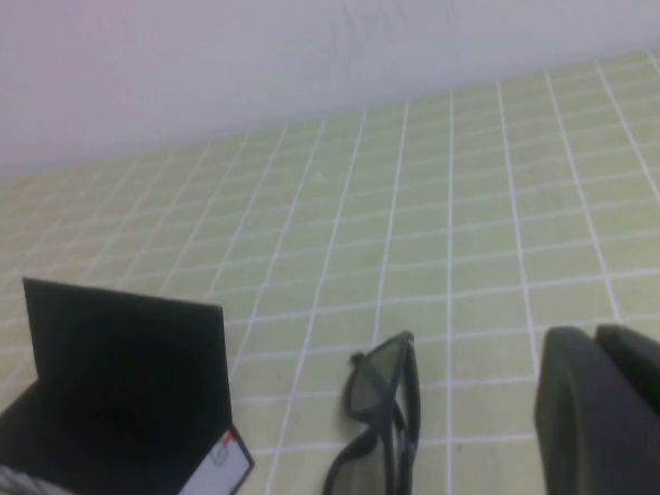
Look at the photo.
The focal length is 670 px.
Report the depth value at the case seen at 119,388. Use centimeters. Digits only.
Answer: 39.0
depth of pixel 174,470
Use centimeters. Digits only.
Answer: 35.4
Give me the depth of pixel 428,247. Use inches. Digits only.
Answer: 20.6
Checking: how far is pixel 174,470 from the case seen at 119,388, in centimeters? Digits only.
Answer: 6.5
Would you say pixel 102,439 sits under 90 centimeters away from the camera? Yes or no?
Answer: yes
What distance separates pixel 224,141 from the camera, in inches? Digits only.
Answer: 33.3
